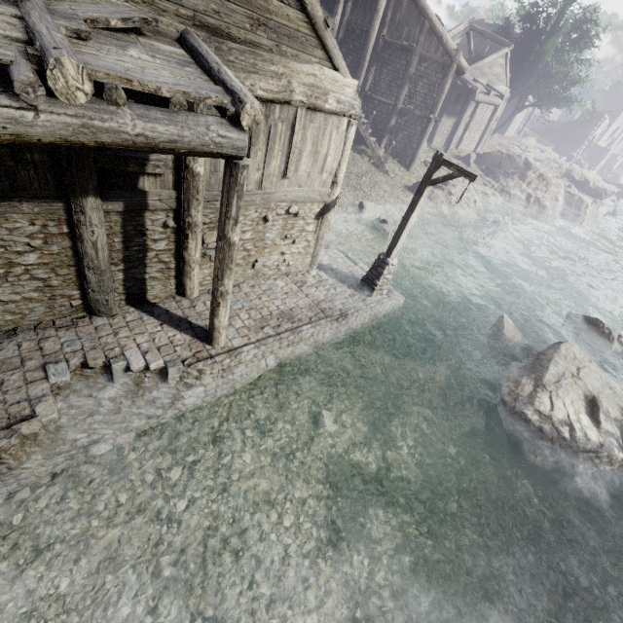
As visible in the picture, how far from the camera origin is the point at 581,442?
8445mm

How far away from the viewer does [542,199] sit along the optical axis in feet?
90.7

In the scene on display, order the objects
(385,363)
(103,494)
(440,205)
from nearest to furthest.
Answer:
(103,494) → (385,363) → (440,205)

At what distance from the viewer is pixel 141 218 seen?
6941 millimetres

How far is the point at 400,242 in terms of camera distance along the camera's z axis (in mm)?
10852

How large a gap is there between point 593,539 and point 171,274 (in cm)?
1290

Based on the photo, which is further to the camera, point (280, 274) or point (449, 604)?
point (280, 274)

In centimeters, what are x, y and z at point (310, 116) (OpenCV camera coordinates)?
(-4, -500, 798)

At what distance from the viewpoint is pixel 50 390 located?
596 centimetres

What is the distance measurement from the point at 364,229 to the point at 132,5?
41.8ft

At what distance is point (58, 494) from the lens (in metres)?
5.89

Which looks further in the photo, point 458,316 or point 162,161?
point 458,316

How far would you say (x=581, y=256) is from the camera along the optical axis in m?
24.6

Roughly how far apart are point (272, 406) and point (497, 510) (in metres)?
6.33

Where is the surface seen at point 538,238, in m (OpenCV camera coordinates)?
(18.29, -5.91, 25.06)

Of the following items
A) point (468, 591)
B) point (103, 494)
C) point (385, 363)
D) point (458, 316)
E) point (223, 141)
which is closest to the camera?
point (223, 141)

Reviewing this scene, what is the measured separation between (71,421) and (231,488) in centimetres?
369

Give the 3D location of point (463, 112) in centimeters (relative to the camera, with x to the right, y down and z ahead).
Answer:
(1269, -1658, 2594)

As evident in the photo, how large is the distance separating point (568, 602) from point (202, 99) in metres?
11.9

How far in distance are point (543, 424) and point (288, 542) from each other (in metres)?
7.47

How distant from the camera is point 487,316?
1459cm

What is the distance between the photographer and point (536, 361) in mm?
10820
